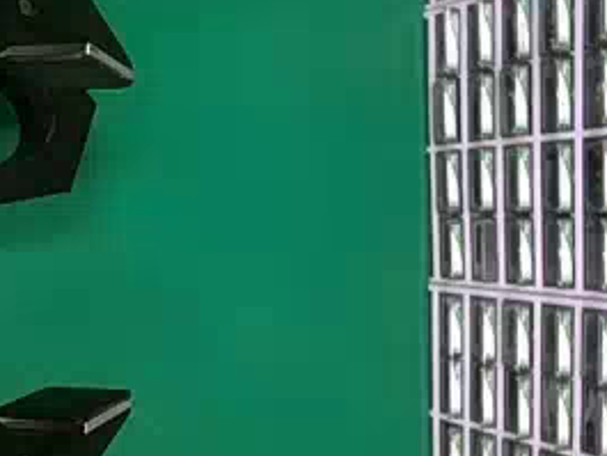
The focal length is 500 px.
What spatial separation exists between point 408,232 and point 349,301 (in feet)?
0.393

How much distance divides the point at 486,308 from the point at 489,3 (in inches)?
13.31

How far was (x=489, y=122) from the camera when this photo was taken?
532mm

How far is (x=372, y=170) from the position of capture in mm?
535

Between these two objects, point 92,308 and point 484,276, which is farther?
point 484,276

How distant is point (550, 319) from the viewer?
49.3 cm

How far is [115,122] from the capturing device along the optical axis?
0.369 meters

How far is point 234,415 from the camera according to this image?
1.425 ft

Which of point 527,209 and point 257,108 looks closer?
point 257,108

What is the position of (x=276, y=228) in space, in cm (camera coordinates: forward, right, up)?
(45.8, -2.4, 0.0)

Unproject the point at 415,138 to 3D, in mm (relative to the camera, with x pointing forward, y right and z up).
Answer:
(581, 134, 107)

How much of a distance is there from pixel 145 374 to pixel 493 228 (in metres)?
0.381

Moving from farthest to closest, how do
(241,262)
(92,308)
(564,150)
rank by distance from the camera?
1. (564,150)
2. (241,262)
3. (92,308)

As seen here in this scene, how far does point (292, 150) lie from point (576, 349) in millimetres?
346

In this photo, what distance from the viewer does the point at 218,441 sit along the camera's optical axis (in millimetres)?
423

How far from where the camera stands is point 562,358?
476 mm

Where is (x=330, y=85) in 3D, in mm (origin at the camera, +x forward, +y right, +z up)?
(496, 29, 142)

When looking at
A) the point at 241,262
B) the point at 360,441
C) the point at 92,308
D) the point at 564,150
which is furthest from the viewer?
the point at 360,441

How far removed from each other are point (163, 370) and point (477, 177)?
0.382 meters

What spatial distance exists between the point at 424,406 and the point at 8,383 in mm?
448

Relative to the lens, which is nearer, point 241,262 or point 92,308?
point 92,308

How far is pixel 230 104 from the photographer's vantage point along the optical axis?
1.397 ft

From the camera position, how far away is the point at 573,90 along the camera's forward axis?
46.6cm
